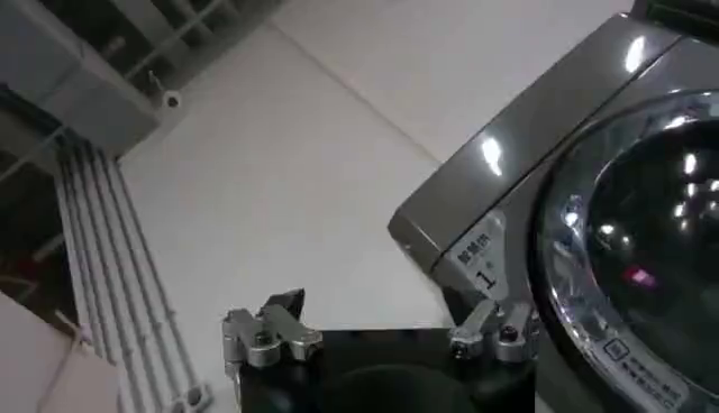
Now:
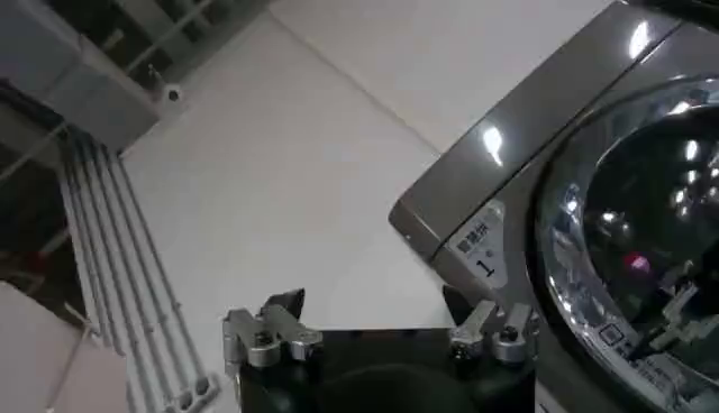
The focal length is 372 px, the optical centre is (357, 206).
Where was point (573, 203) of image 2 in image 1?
[574, 215]
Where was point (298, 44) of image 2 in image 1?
[298, 53]
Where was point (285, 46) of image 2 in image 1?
[286, 55]
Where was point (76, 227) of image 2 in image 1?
[71, 232]
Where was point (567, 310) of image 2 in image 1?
[570, 323]
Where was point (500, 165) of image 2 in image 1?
[499, 176]
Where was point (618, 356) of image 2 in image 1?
[623, 372]
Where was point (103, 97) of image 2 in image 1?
[102, 102]
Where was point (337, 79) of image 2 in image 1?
[337, 88]
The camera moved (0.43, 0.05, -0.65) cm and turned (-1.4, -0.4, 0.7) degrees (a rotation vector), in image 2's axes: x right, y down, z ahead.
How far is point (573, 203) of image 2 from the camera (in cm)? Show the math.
In image 1: (574, 215)
Lens distortion: small
With the camera's turn undone = (574, 215) rotated by (1.4, 0.4, -0.7) degrees = (577, 203)
Parallax in x = 577 − 573 = 4 px, too small to triangulate
Estimated depth ≈ 56.9 cm
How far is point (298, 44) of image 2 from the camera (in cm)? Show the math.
In image 1: (298, 53)
Lens distortion: small
With the camera's turn undone = (298, 53) rotated by (1.4, 0.4, -0.7) degrees = (298, 43)
Parallax in y = 43 − 44 = -1 px, too small to triangulate
Estimated depth ≈ 235.4 cm
